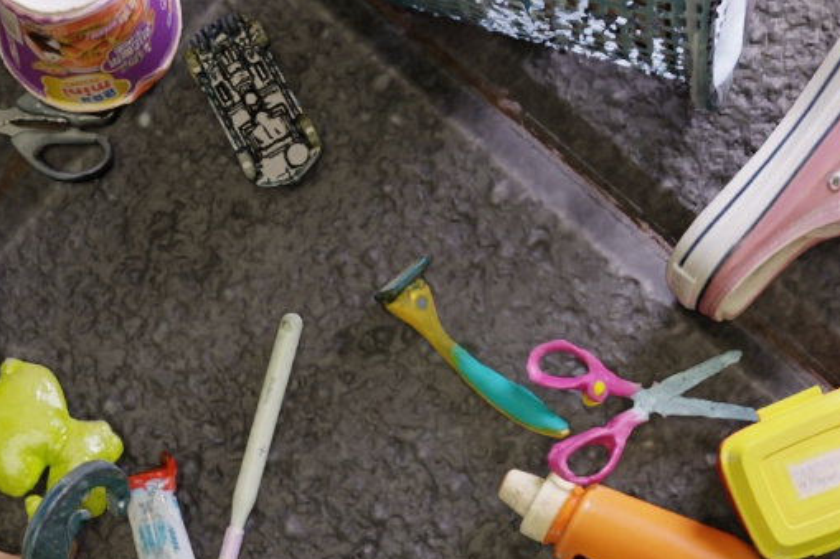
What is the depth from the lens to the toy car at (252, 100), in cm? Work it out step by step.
Edges: (211, 22), (297, 182)
Real size parallel to the image plane ≈ 10.4 cm
Size in pixels = √((297 - 211)² + (182 - 22)²) = 182 px
Focal length ≈ 1510 px
Distance = focal length · real size / size in pixels = 1510 · 10.4 / 182 = 86.3 cm
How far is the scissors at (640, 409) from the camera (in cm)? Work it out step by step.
Edges: (527, 358), (741, 357)
Real size parallel to the image plane ≈ 11.8 cm
Size in pixels = √((741 - 527)² + (358 - 357)²) = 214 px
Distance = focal length · real size / size in pixels = 1510 · 11.8 / 214 = 83.3 cm
